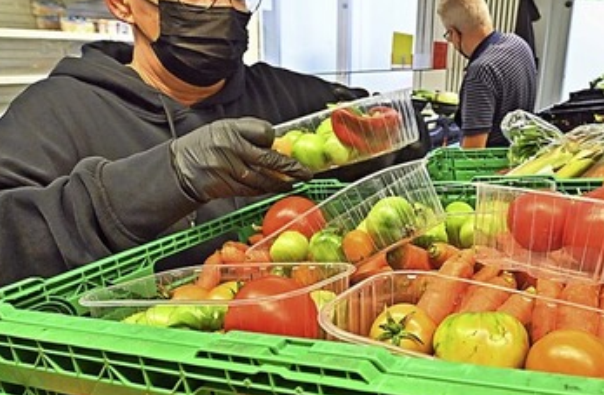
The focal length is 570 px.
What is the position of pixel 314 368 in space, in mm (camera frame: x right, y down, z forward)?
(11, 137, 453)

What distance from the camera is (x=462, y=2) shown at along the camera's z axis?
2.88 metres

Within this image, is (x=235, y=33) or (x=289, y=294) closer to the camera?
(x=289, y=294)

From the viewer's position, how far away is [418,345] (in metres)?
0.64

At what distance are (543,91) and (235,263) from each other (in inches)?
217

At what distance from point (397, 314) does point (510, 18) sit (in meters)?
5.26

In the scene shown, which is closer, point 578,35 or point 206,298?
point 206,298

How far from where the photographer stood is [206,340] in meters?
0.52

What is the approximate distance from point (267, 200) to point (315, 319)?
21.9 inches

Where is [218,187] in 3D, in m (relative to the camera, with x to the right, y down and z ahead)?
(-0.13, -0.01, 0.91)

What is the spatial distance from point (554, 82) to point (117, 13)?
5.21 meters

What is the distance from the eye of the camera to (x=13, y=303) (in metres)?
0.71

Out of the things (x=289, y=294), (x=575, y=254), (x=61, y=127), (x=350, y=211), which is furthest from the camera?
(x=61, y=127)

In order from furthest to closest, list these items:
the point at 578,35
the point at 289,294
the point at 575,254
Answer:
1. the point at 578,35
2. the point at 575,254
3. the point at 289,294

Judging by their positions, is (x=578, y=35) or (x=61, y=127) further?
(x=578, y=35)

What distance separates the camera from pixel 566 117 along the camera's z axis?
8.72ft

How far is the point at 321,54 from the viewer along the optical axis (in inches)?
234

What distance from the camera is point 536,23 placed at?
210 inches

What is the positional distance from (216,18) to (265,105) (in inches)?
13.8

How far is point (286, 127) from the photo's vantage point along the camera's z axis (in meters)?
1.19

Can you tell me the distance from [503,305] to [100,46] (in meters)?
1.15

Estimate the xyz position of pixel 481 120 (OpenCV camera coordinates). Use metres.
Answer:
(0.89, -0.38, 2.74)

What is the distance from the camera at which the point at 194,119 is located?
1.40 m
